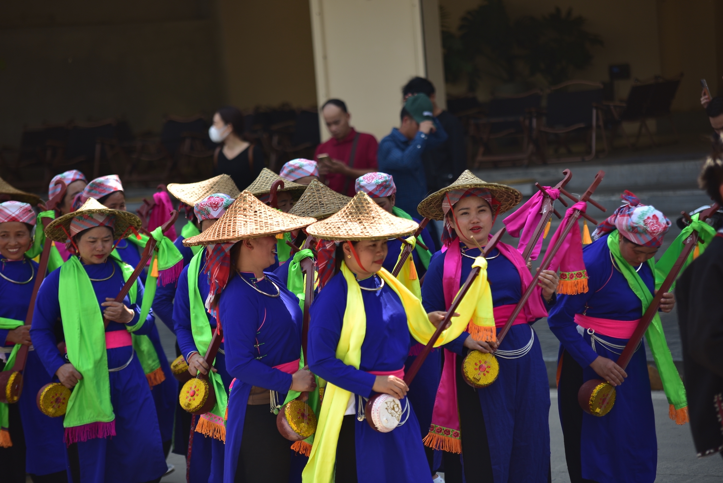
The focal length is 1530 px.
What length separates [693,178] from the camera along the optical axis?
56.4 feet

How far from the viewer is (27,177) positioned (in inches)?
1156

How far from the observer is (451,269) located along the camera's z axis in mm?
6762

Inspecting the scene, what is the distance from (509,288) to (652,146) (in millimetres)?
16463

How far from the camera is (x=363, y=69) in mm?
17609

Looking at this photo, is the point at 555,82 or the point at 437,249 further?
the point at 555,82

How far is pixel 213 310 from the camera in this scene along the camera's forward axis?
21.1 ft

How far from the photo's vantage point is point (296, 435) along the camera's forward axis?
5762 mm

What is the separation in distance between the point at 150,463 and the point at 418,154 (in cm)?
337

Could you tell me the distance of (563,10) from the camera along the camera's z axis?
1186 inches

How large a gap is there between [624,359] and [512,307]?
646 mm

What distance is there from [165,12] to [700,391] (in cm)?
2989

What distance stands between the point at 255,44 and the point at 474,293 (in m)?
28.7

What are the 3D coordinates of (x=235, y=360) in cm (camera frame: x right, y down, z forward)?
(-47, 45, 578)

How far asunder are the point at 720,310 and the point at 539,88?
74.1 ft

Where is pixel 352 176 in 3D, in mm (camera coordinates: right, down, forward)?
(-65, -455, 10633)

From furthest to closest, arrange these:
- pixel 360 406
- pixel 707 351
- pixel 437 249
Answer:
pixel 437 249 > pixel 360 406 > pixel 707 351

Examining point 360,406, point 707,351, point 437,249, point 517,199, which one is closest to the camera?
point 707,351

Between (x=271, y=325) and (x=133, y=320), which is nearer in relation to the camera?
(x=271, y=325)

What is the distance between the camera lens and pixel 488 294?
6.45 meters

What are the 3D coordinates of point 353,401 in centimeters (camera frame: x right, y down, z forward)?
(-3, 60, 573)

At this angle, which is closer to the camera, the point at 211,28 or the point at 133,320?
the point at 133,320

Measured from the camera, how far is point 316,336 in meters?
5.62
